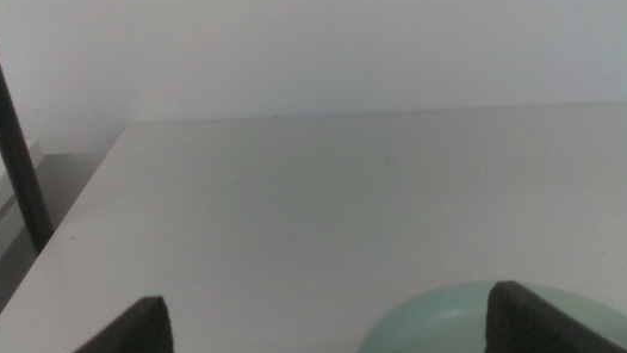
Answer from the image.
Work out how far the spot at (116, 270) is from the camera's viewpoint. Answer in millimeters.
395 millimeters.
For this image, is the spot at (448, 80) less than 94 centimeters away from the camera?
Yes.
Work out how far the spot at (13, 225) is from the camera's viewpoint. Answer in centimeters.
53.1 centimeters.
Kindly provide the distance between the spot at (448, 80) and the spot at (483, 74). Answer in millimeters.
39 millimeters.
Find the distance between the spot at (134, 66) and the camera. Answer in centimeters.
60.0 centimeters.
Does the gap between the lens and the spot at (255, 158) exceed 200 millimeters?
Yes.
